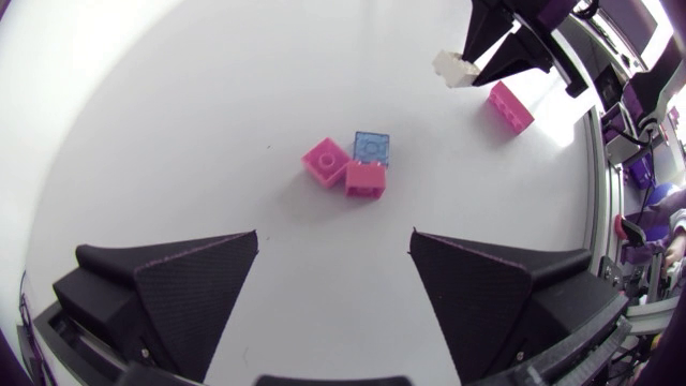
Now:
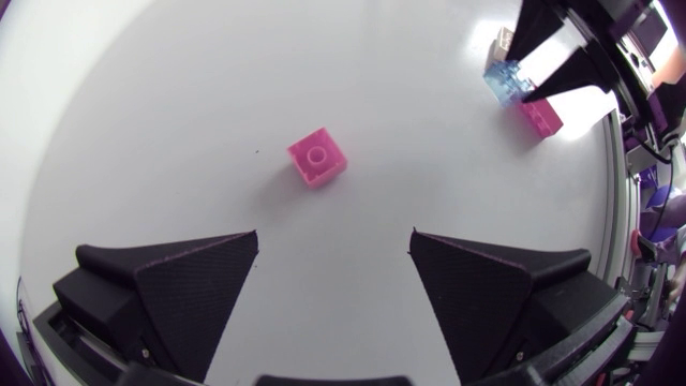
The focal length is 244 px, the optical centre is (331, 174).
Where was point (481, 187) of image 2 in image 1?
[458, 173]
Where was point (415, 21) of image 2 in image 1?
[402, 37]
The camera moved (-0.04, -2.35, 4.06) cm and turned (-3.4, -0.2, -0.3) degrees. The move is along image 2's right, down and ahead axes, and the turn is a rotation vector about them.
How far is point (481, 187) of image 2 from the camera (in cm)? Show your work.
In image 1: (458, 173)
Lens distortion: too large to triangulate
Depth by eye ≈ 17.8 cm
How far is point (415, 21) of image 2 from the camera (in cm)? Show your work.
In image 1: (402, 37)
Lens distortion: too large to triangulate
Depth by eye ≈ 24.1 cm
